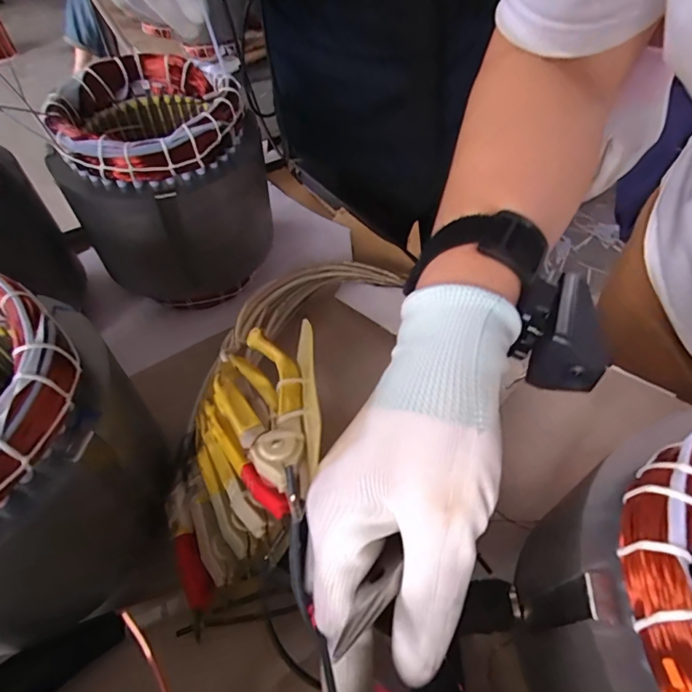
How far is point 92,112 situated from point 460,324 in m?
0.35

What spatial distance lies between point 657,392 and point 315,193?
0.40 meters

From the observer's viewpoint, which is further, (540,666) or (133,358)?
(133,358)

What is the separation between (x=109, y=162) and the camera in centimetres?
29.1

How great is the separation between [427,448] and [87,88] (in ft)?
1.23

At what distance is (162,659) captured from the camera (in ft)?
0.82

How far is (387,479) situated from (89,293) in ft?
1.15

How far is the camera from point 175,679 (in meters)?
0.24

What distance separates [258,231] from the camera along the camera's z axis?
0.39 meters

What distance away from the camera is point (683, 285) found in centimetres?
36.8

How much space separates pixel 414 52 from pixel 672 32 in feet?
0.98

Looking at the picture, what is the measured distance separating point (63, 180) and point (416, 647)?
35.4 cm

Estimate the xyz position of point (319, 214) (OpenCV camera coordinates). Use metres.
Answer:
(-0.030, -0.148, 0.506)

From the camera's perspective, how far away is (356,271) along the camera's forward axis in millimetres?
399

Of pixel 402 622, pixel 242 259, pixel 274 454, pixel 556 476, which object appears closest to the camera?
pixel 402 622

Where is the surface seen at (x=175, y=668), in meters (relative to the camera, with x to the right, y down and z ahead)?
(-0.094, 0.178, 0.248)

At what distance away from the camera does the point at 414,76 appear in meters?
0.46

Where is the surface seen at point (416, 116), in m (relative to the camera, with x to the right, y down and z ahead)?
(0.076, -0.250, 0.489)

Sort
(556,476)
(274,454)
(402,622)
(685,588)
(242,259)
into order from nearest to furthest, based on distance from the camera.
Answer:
1. (685,588)
2. (402,622)
3. (274,454)
4. (556,476)
5. (242,259)

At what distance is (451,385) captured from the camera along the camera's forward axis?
0.17m

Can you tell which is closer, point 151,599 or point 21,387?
point 21,387

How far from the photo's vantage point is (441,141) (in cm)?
52.3

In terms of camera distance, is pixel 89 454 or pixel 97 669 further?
pixel 97 669
